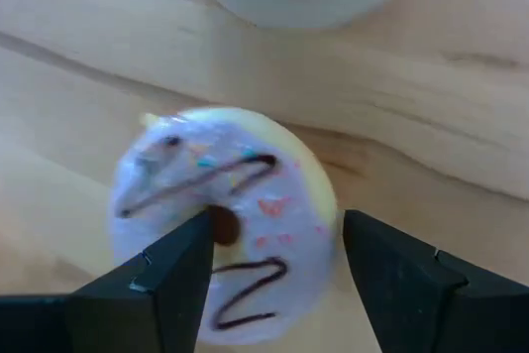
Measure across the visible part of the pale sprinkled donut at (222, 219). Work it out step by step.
Physical size ≈ 8.3 cm
Edges: (143, 136), (314, 303)
Apparent size = sqrt((314 - 143)^2 + (303 - 136)^2) = 239 px
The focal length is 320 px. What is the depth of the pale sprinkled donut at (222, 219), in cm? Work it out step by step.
Depth = focal length * physical size / apparent size = 320 * 8.3 / 239 = 11.1 cm
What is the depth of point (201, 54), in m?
0.14
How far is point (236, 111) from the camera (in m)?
0.11
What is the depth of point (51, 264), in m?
0.17
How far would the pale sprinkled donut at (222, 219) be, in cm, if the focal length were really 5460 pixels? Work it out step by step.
Depth = focal length * physical size / apparent size = 5460 * 8.3 / 239 = 189.6 cm
